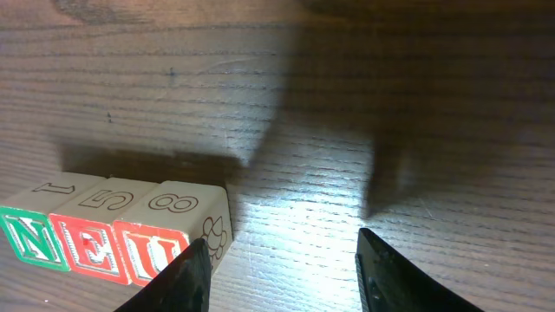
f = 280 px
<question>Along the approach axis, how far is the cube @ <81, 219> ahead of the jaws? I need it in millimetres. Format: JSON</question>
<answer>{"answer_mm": 10}</answer>
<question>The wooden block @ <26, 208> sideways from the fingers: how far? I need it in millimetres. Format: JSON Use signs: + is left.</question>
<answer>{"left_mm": 97}</answer>
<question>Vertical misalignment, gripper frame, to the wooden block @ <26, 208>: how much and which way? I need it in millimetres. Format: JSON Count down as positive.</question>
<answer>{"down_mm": -7}</answer>
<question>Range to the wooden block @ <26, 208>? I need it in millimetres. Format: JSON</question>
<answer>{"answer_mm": 109}</answer>
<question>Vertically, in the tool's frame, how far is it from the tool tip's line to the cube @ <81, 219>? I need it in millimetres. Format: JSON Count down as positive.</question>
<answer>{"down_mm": -7}</answer>
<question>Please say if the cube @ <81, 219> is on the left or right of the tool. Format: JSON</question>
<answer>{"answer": "left"}</answer>
